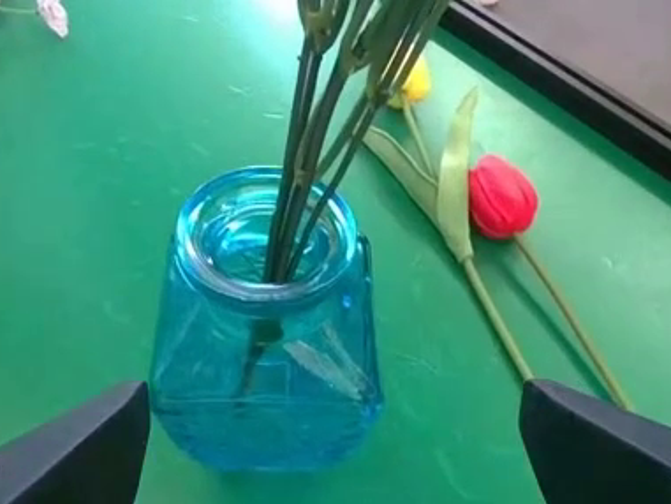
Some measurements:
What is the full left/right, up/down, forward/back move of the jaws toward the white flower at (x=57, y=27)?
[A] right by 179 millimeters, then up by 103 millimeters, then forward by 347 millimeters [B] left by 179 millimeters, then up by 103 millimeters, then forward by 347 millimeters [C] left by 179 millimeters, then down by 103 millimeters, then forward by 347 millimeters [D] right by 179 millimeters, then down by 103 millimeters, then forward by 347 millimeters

B

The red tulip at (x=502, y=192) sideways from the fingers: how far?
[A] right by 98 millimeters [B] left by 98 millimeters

A

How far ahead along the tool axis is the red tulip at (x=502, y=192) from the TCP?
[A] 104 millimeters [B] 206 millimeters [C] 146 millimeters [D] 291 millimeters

B

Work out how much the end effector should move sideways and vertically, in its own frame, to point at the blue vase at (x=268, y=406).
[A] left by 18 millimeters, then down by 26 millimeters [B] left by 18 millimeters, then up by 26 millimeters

A

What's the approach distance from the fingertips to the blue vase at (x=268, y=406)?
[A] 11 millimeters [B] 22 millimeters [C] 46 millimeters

C

